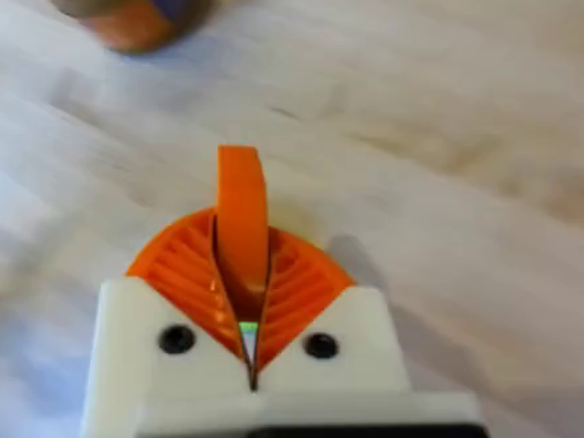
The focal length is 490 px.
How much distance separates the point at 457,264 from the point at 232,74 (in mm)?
260

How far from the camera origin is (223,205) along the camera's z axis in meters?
0.180

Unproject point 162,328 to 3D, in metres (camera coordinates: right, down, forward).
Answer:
(-0.038, 0.032, 0.141)

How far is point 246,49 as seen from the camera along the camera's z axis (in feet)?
1.513

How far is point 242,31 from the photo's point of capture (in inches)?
18.43

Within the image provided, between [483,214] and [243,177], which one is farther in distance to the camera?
[483,214]

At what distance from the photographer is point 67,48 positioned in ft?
1.687

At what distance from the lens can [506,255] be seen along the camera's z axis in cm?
35.7

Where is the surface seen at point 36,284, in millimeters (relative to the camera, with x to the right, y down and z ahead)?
(-243, 63, 442)

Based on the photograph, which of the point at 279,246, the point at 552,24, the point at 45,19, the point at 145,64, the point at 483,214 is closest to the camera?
the point at 279,246

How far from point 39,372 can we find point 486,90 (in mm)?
448

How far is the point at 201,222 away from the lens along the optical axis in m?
0.177

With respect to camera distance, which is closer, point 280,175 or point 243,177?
point 243,177

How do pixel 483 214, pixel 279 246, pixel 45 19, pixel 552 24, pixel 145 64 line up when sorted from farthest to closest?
pixel 45 19 > pixel 145 64 > pixel 552 24 > pixel 483 214 > pixel 279 246

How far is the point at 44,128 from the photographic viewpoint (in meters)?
0.490

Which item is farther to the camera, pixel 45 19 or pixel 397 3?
pixel 45 19

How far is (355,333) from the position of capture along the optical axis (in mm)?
145

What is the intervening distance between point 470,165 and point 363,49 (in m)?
0.140

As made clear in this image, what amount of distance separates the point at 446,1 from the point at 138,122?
11.79 inches

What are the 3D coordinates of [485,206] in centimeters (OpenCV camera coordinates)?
(14.0, -0.9, 37.1)

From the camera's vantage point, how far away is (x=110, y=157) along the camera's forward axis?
46.1 centimetres

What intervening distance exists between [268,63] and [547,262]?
281mm

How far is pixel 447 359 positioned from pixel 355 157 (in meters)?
0.168
